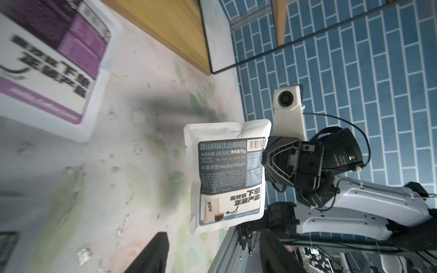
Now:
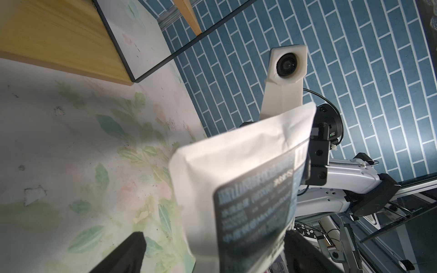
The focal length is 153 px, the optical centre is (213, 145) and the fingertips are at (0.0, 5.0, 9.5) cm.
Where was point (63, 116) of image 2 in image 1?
[175, 87]
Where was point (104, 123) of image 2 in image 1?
[192, 100]
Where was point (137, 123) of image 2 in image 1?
[208, 107]
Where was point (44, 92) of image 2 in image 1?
[169, 68]
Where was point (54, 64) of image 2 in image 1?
[177, 50]
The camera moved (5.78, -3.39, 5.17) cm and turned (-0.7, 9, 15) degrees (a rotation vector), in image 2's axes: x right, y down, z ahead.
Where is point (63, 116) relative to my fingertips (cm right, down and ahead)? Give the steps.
Same point in image 1: (175, 87)
Lens distortion: small
Without the rotation = (175, 87) rotated by (0.7, -9, -15) degrees = (133, 97)
Disparity in x = 133 − 63 = 70 px
Pixels from centre = 133 − 213 = -80 px
Depth = (focal length × move right − pixels from centre × move ahead) ÷ disparity = (153 × 5.78 − (-80) × 5.17) ÷ 70 = (884.34 − (-413.6)) ÷ 70 = 1297.94 ÷ 70 = 18.5 cm
Right of the camera = (x − centre x) × depth ÷ focal length = (63 − 213) × 18.5 ÷ 153 = -18.1 cm
Down from the camera = (y − centre y) × depth ÷ focal length = (116 − 145) × 18.5 ÷ 153 = -3.5 cm
Offset = (right, down, depth) − fingertips = (-18.1, -3.5, 18.5) − (0.0, 5.0, 9.5) = (-18.1, -8.5, 9.0) cm
Would the fingertips close on that exact spot? no
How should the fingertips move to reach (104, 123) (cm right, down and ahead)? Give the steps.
Same point in image 1: (192, 100)
Lens distortion: small
Without the rotation = (192, 100) rotated by (0.7, -9, -15) degrees = (155, 107)
Disparity in x = 155 − 104 = 51 px
Pixels from centre = 155 − 213 = -58 px
Depth = (focal length × move right − pixels from centre × move ahead) ÷ disparity = (153 × 5.78 − (-58) × 5.17) ÷ 51 = (884.34 − (-299.86)) ÷ 51 = 1184.2 ÷ 51 = 23.2 cm
Right of the camera = (x − centre x) × depth ÷ focal length = (104 − 213) × 23.2 ÷ 153 = -16.5 cm
Down from the camera = (y − centre y) × depth ÷ focal length = (123 − 145) × 23.2 ÷ 153 = -3.3 cm
Offset = (right, down, depth) − fingertips = (-16.5, -3.3, 23.2) − (0.0, 5.0, 9.5) = (-16.5, -8.3, 13.7) cm
Would the fingertips close on that exact spot? no
